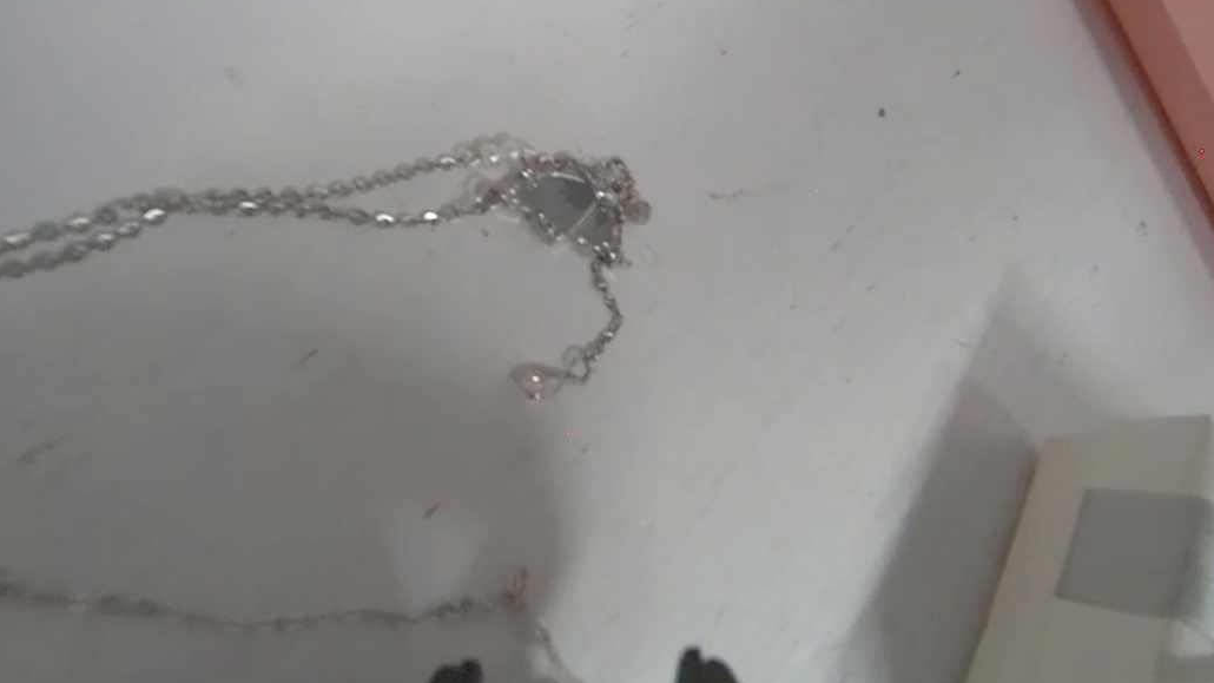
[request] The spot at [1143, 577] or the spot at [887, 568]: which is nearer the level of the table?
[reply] the spot at [887, 568]
